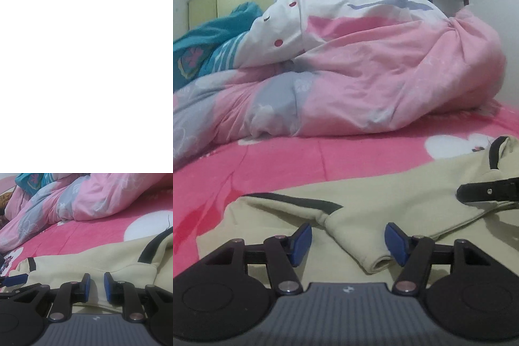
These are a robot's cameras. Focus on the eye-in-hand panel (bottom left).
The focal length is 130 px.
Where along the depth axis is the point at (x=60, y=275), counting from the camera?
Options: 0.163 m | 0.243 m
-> 0.163 m
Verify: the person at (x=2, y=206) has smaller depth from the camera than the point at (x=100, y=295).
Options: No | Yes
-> No
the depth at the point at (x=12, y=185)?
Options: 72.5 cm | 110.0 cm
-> 110.0 cm
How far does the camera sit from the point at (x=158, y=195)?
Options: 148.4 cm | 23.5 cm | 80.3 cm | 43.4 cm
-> 23.5 cm
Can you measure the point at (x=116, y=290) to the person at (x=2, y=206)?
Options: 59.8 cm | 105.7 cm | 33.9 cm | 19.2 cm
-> 105.7 cm
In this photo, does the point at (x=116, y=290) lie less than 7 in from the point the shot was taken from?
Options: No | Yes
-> Yes
